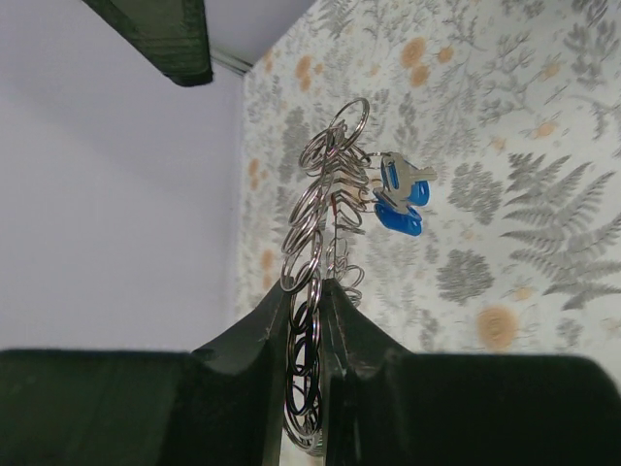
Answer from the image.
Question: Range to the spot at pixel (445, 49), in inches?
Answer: 17.8 in

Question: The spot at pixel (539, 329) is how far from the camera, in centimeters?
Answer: 33.1 cm

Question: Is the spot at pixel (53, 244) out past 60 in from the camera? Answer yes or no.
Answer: no

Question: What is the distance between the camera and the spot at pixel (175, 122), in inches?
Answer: 31.4 in

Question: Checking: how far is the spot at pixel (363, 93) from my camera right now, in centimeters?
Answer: 55.8 cm

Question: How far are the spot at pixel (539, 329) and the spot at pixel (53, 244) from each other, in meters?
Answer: 0.691 m

